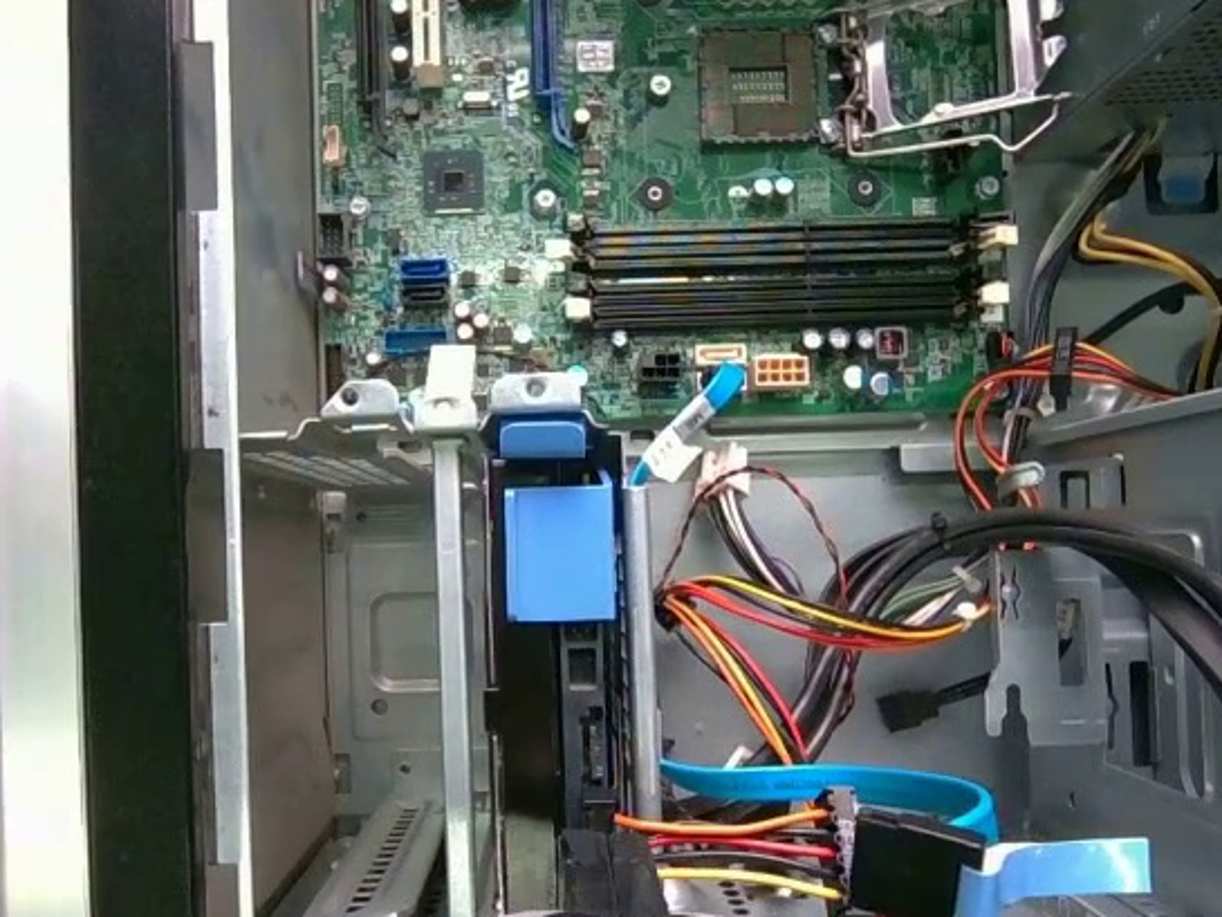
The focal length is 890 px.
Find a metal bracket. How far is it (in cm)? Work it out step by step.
Location: (871, 117)
Edge pixels: (850, 73), (1051, 64)
Apparent span = √((1051 - 850)² + (73 - 64)²) = 201 px
Real span ≈ 6.4 cm
Depth = focal length · real span / apparent span = 890 · 6.4 / 201 = 28.3 cm
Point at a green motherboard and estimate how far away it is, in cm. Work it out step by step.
Location: (586, 178)
Edge pixels: (319, 204), (1003, 204)
Apparent span = 1003 - 319 = 684 px
Real span ≈ 24.7 cm
Depth = focal length · real span / apparent span = 890 · 24.7 / 684 = 32.1 cm
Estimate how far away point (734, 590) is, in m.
0.266
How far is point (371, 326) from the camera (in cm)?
31.7
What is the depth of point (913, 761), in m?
0.330
